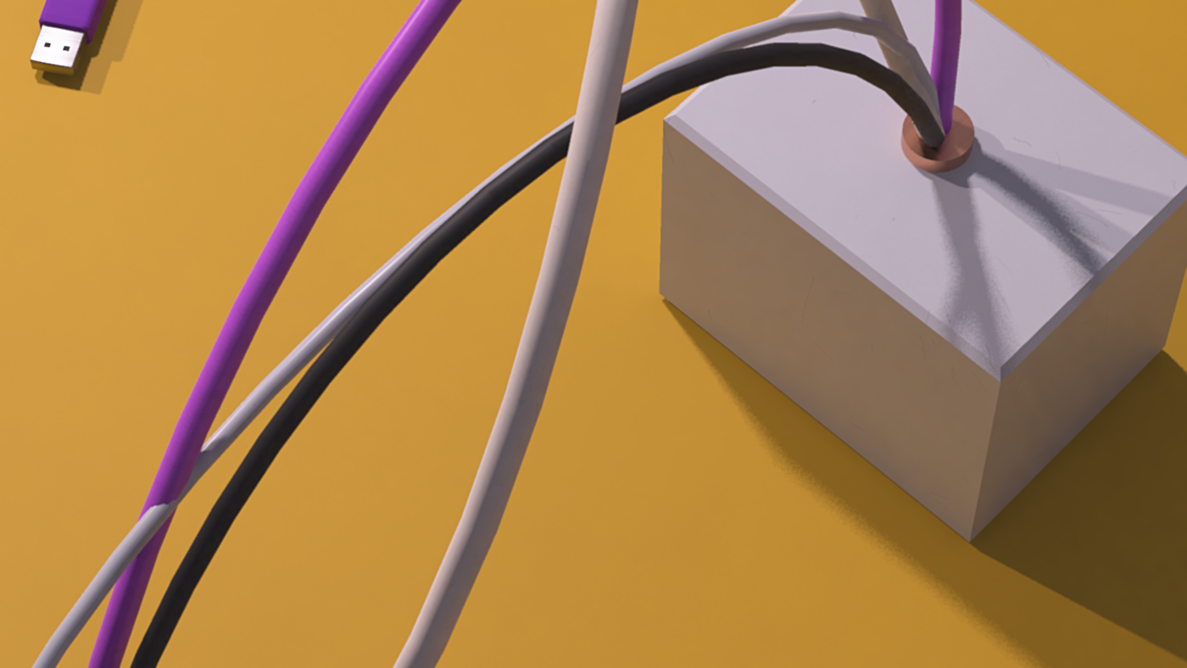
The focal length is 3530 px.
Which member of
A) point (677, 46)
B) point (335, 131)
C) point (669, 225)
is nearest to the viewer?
point (335, 131)

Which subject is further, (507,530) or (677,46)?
(677,46)

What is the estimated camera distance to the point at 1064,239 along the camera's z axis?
2.718 ft

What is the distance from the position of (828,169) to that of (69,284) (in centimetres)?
21.2

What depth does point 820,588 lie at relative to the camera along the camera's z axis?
878mm

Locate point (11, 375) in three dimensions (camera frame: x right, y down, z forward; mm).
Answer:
(-150, 11, 909)

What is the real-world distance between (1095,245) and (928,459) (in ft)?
0.242

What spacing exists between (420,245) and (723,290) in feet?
0.824

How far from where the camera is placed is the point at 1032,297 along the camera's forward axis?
0.821 metres

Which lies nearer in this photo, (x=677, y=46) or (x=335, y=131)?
(x=335, y=131)

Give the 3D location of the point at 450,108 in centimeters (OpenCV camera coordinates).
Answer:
(-3.8, -6.1, 95.0)

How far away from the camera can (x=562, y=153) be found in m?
0.648

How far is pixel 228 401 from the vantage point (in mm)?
905

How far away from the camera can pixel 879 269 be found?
0.825 metres

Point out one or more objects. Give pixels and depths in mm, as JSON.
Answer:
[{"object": "plug", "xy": [65, 34], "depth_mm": 955}]

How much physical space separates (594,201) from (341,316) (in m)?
0.114

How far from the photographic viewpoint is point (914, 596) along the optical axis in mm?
877

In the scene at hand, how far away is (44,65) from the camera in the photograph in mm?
952
